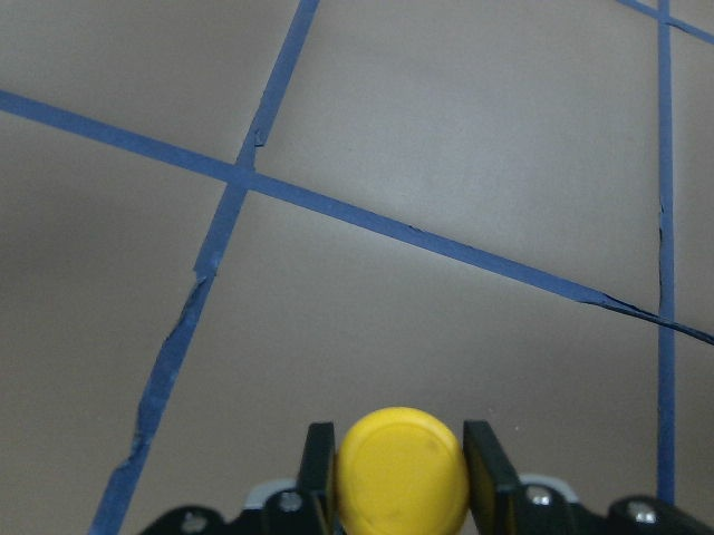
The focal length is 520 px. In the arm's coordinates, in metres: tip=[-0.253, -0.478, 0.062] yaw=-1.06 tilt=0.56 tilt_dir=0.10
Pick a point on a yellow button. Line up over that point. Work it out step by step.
Yellow button: at (403, 479)
Where the gripper would land: (397, 454)
Error right in the image ≈ -0.006 m
Error up in the image ≈ -0.008 m
Image right, in the arm's axes = (cos(yaw), sin(yaw)) = (cos(-1.06), sin(-1.06)) = (0.489, -0.872)
Image up, in the arm's axes = (-sin(yaw), cos(yaw)) = (0.872, 0.489)
Move = error right × image right + error up × image up = -0.006 × (0.489, -0.872) + (-0.008) × (0.872, 0.489) = (-0.010, 0.001) m
Target = tip + move = (-0.253, -0.478) + (-0.010, 0.001) = (-0.263, -0.477) m
Distance to move = √((-0.010)² + 0.001²) = 0.010 m
Lined up already (within 0.02 m)? 0.010 < 0.02, so yes
